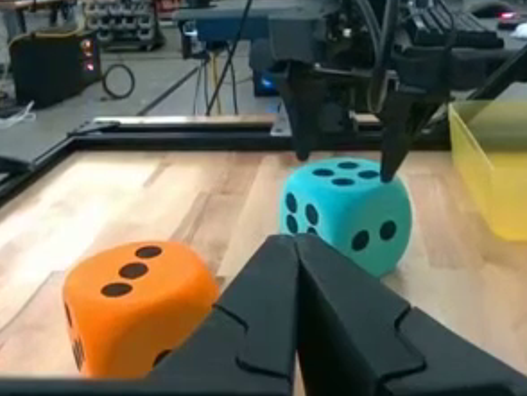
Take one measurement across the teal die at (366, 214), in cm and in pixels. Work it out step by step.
Actual size ≈ 10.6 cm
Opposite edges: (289, 178), (409, 234)
Size in pixels = sqrt((409 - 289)^2 + (234 - 178)^2) = 132 px
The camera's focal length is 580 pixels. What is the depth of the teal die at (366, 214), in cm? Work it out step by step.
Distance from the camera = focal length * actual size / size in pixels = 580 * 10.6 / 132 = 46.6 cm
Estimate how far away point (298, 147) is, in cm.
50.7
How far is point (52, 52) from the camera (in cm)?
461.9
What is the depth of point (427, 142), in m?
0.754
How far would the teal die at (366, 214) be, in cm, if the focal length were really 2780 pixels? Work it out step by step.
Distance from the camera = focal length * actual size / size in pixels = 2780 * 10.6 / 132 = 223.2 cm
